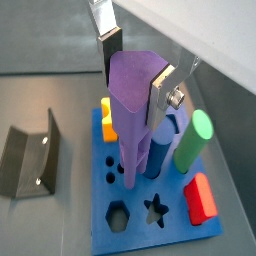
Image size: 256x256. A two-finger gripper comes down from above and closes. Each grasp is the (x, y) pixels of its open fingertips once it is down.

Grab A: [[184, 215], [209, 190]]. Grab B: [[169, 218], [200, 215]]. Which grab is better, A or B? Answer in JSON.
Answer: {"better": "A", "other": "finger_hits_object"}

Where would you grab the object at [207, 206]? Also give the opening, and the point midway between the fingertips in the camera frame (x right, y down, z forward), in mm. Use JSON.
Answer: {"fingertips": [[180, 205], [213, 195]], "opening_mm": 65, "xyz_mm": [127, 96, 273]}

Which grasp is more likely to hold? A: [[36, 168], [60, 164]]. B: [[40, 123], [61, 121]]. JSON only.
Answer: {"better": "A", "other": "off_balance"}

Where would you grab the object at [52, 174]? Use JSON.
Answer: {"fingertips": [[44, 152], [60, 152]]}

